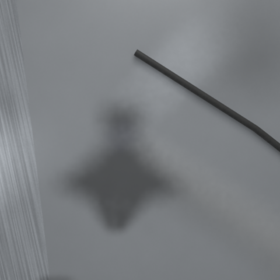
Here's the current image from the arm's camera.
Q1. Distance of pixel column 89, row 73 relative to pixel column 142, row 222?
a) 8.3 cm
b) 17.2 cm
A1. a

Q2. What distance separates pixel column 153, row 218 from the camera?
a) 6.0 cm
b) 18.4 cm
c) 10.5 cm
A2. b

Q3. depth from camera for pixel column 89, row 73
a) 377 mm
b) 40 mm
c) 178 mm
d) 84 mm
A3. c

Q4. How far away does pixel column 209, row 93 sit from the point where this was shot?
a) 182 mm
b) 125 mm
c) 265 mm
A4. a

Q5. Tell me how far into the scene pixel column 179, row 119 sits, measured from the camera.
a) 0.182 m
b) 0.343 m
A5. a

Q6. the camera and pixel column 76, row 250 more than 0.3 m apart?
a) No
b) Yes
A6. a

